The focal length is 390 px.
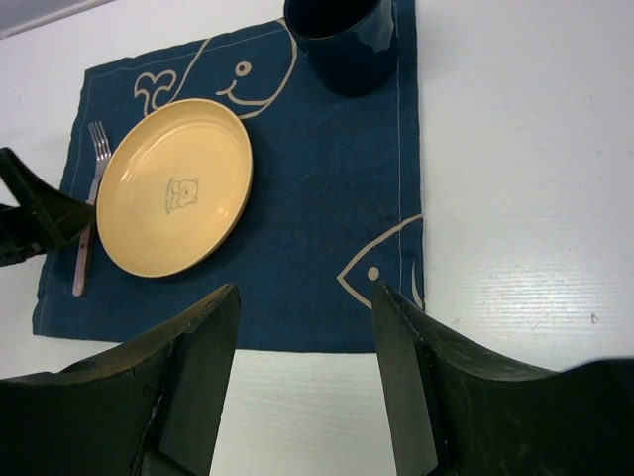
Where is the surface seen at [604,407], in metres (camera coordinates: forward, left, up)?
(0.033, -0.025, -0.014)

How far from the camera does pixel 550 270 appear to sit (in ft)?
0.937

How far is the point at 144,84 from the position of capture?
1.636ft

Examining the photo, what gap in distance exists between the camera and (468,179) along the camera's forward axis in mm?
323

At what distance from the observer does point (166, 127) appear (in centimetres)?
44.7

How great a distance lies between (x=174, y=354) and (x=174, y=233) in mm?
349

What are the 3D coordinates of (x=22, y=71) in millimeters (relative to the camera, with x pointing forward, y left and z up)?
(616, 471, 268)

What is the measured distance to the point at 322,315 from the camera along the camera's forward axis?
1.102 feet

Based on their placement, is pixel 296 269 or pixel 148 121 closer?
pixel 296 269

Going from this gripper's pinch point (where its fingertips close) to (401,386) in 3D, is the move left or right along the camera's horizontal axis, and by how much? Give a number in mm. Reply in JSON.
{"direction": "right", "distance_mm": 26}

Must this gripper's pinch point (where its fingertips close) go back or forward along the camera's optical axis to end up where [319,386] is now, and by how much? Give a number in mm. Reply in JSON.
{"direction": "forward", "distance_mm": 175}

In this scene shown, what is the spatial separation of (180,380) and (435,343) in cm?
5.7

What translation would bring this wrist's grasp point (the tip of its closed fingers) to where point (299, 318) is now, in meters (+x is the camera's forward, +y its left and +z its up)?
(0.193, 0.012, -0.049)

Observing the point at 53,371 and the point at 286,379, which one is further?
the point at 53,371

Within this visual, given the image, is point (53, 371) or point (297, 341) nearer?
point (297, 341)

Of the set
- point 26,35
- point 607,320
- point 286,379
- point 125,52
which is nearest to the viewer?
point 607,320

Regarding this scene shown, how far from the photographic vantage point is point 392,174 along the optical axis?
34.6cm

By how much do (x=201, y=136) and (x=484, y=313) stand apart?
33.6 centimetres

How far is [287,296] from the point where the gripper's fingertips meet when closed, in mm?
206

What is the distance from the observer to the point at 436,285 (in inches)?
12.24

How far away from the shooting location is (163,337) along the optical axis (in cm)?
9.2

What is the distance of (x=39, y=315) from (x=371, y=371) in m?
0.400

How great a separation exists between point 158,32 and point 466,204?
1.518 ft

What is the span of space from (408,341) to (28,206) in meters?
0.388

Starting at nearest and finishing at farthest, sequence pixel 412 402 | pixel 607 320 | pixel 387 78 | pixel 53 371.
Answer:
pixel 412 402 → pixel 607 320 → pixel 387 78 → pixel 53 371

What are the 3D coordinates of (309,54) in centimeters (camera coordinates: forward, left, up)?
(33.9, 0.8, 16.2)

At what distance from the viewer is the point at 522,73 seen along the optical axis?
330mm
